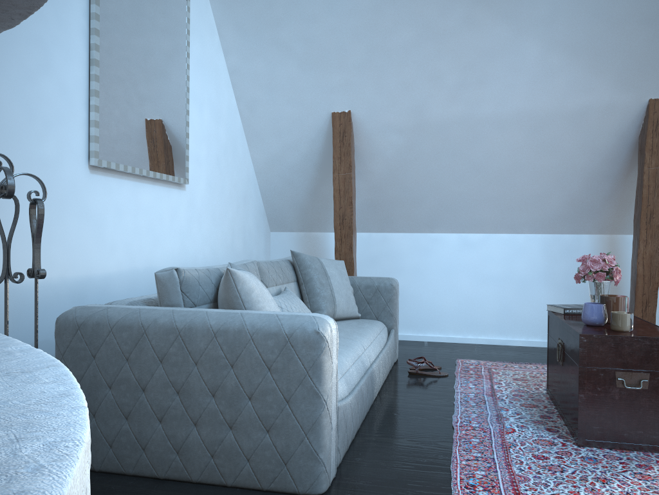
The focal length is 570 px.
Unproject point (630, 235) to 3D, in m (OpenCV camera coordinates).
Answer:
(2.45, -0.10, 4.65)

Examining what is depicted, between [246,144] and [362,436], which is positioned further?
[246,144]

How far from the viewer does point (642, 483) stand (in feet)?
6.90

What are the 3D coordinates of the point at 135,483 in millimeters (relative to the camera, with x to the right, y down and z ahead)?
(-700, 849, 2060)

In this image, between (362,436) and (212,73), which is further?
(212,73)

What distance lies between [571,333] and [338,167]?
233 cm

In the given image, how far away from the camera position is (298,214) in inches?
202

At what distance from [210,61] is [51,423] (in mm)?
3676

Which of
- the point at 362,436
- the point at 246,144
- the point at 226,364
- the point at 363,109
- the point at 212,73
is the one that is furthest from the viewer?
the point at 246,144

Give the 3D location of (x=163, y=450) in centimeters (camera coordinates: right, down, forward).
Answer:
(-60, 73, 207)

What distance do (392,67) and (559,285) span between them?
2.29 metres

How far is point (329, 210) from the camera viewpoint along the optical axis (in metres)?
5.04

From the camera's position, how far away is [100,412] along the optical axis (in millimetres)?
2123

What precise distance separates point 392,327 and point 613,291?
6.54ft

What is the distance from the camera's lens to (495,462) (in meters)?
2.28

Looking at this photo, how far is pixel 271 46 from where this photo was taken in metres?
4.13

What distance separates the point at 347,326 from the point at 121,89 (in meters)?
1.88

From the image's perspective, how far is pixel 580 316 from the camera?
305 cm

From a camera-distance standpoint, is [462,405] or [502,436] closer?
[502,436]

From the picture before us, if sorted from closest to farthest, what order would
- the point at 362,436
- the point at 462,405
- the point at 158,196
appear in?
1. the point at 362,436
2. the point at 462,405
3. the point at 158,196

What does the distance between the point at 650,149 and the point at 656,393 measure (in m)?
2.18

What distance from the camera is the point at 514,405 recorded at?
3078 mm

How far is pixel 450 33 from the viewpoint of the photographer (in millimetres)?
3844
